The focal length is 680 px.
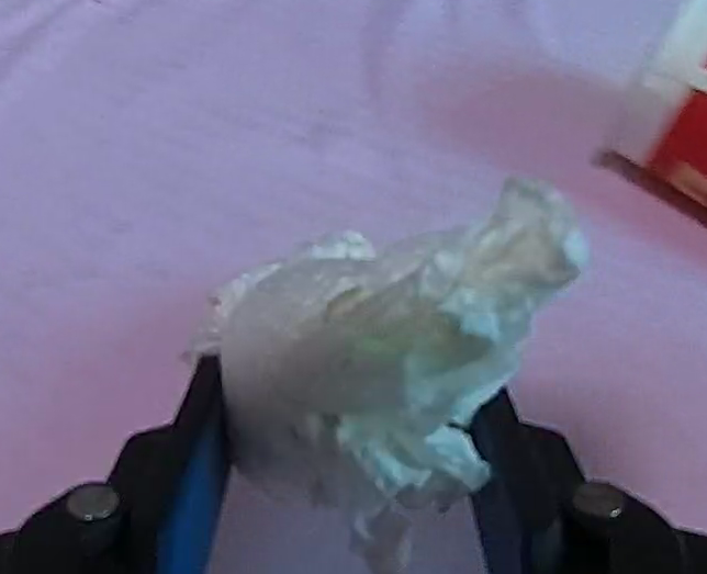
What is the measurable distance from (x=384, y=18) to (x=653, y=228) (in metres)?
0.142

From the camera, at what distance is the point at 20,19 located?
0.826 feet

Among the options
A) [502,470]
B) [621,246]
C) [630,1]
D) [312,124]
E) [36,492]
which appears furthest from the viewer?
[630,1]

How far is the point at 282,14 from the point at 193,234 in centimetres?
12.4

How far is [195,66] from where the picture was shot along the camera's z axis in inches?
9.33

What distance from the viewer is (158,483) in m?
0.084

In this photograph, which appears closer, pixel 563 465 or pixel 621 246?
pixel 563 465

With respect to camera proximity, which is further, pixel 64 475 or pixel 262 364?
pixel 64 475

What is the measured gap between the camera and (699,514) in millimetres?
145

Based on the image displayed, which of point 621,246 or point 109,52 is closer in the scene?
point 621,246

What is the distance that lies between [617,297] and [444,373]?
11.7cm

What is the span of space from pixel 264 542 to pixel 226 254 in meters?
0.082

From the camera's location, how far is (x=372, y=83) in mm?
237

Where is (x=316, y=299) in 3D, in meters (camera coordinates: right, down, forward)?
(-0.005, 0.002, 0.098)

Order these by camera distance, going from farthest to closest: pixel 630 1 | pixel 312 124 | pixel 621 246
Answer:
pixel 630 1
pixel 312 124
pixel 621 246

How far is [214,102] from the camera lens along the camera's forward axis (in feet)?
0.736

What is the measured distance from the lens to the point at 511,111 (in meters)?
0.233

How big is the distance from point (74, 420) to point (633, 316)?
15.2cm

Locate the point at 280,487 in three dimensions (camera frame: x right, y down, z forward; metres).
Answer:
(-0.012, 0.033, 0.106)

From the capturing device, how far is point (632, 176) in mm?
217

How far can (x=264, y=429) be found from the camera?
0.102 meters

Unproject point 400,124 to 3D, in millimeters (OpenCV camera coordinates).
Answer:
(16, -55, 224)

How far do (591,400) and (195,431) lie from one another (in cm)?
10.9
